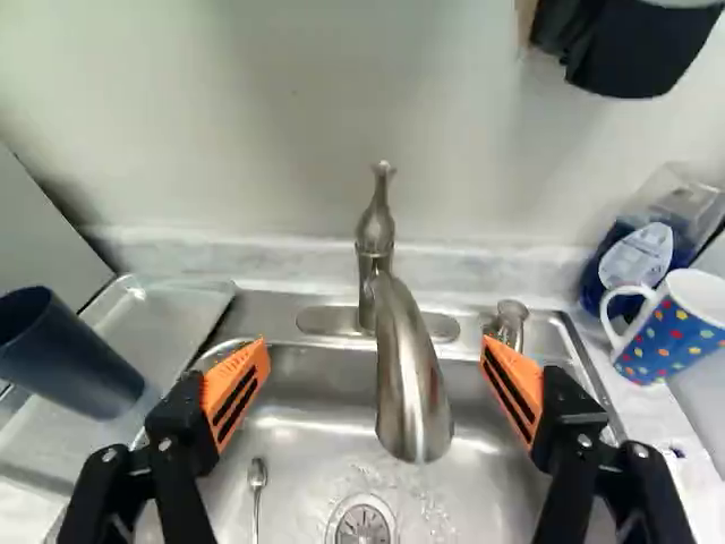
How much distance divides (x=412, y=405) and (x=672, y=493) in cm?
10.9

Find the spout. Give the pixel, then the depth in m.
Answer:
(412, 390), 0.165 m

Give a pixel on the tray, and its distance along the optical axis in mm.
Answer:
[182,323], 447 mm

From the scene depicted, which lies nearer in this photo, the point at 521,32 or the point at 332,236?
the point at 521,32

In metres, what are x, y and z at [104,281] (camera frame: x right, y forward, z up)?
(-0.472, 0.467, 0.002)

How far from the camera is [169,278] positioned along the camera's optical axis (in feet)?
1.69

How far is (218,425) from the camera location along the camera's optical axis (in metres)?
0.12

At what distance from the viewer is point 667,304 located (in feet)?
0.95

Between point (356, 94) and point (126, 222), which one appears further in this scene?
point (126, 222)

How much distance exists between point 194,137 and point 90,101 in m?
0.14

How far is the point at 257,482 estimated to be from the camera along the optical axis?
45.7cm

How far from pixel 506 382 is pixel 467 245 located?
32.1 cm

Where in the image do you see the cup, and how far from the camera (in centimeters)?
(69, 354), 27.5 centimeters

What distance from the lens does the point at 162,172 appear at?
1.350 feet

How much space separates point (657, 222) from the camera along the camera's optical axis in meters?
0.32

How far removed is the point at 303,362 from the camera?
45.0 cm

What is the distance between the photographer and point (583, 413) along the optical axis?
10.6 cm

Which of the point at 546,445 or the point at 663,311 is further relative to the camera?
the point at 663,311

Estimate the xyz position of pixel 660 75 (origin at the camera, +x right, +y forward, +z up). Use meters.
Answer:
(0.222, 0.198, 0.160)

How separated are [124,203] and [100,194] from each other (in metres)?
0.04
